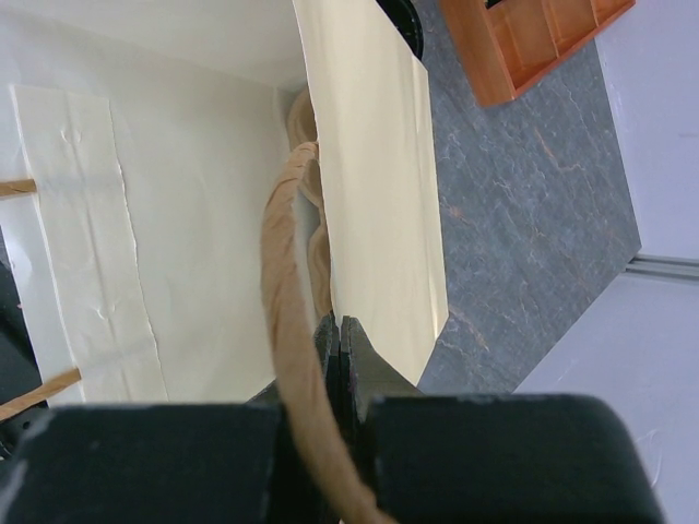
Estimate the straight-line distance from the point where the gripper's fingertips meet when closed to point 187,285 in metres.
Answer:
0.129

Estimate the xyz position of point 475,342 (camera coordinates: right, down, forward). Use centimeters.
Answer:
(15.8, 9.8, 52.5)

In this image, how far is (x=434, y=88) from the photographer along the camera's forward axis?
17.66 inches

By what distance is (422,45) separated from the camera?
0.413 meters

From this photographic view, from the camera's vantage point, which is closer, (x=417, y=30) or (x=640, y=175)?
(x=417, y=30)

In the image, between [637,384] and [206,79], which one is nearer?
[206,79]

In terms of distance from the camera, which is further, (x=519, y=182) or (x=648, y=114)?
(x=648, y=114)

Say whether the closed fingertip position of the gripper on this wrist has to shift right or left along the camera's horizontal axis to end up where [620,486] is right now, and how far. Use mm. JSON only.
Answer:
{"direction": "right", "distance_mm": 21}

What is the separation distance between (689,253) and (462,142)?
0.456 meters

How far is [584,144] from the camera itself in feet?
1.939

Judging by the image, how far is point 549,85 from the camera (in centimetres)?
54.1

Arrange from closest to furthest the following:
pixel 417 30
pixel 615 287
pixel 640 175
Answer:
1. pixel 417 30
2. pixel 640 175
3. pixel 615 287

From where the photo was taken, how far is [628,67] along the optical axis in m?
0.578

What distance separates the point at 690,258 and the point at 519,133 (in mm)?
381

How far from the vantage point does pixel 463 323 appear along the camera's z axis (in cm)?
51.1

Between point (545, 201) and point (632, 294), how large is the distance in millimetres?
260

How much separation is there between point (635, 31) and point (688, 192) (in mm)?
239

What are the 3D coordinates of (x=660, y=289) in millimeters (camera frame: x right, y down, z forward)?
(487, 42, 657)

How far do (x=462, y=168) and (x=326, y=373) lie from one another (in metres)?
0.434

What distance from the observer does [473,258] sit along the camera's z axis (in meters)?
0.507

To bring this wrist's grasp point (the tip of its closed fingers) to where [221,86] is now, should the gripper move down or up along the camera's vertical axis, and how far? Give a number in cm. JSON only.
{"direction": "up", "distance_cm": 12.6}

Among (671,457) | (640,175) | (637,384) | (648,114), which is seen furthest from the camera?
(640,175)

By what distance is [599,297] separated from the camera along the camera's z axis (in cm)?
66.9

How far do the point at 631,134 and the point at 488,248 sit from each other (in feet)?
1.047

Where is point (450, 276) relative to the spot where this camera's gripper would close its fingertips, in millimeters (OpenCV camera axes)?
(120, -5, 342)

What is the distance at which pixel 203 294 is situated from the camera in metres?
0.249

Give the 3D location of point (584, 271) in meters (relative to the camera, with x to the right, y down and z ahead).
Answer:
(0.350, 0.012, 0.626)
